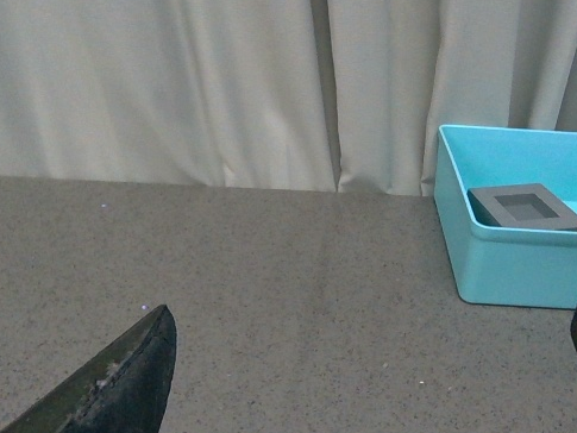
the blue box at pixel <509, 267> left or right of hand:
Right
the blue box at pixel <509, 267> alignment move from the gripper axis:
17 cm right, then 19 cm down
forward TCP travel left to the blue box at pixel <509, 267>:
30 cm
